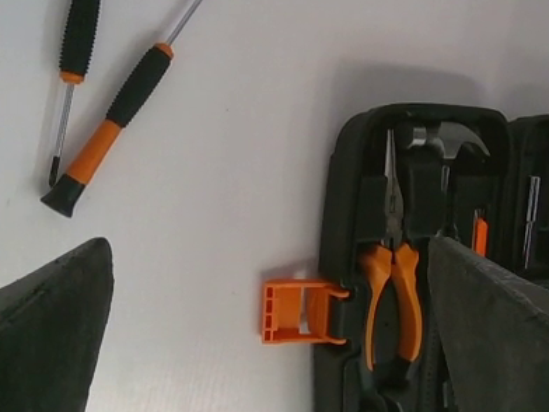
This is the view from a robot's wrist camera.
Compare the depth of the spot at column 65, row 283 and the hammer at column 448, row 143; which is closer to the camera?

The spot at column 65, row 283 is nearer the lens.

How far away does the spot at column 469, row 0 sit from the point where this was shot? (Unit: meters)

I'd say 0.382 m.

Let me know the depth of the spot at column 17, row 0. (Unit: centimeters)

It's roughly 23.5 cm from the lens.

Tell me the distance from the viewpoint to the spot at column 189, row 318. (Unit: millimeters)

Approximately 300 mm.

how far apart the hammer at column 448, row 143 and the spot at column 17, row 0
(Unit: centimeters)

About 26.1 cm apart.

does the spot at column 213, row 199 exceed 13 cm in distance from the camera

yes

